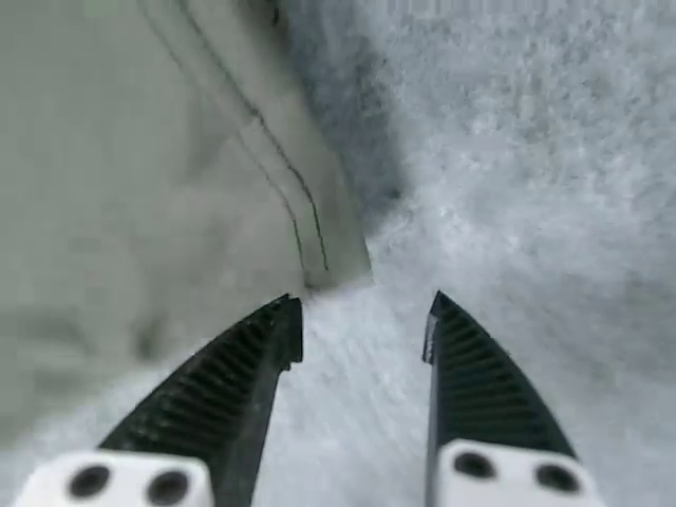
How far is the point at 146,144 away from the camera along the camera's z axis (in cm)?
13.4

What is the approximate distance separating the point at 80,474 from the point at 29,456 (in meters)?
0.162

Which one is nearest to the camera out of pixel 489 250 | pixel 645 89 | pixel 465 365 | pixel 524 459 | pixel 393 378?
pixel 524 459

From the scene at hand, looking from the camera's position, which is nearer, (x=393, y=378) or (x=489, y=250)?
(x=489, y=250)

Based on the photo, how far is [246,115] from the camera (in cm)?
13.0

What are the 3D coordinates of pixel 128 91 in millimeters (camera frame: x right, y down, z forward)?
(-53, -41, 126)

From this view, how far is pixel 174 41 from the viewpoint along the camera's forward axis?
4.73 inches

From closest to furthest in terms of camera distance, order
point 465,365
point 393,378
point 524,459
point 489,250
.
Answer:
point 524,459 < point 465,365 < point 489,250 < point 393,378

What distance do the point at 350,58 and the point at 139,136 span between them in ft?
0.201

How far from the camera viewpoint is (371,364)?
0.169 m

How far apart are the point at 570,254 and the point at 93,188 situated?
5.65 inches

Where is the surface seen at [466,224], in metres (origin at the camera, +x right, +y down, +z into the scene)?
(0.041, -0.007, 0.147)

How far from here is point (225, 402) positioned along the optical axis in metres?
0.093

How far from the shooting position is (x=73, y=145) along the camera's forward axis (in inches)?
5.25

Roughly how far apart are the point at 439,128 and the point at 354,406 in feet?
0.343

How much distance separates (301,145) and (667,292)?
12.2 cm

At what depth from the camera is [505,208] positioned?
14.3cm

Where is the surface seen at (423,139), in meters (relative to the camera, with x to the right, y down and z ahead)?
(0.026, -0.031, 0.136)

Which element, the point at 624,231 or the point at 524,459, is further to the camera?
the point at 624,231

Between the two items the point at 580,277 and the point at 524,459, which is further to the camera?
the point at 580,277

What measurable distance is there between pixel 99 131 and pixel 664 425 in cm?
21.1

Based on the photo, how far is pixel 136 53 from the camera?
12.2 cm

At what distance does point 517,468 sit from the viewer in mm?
76
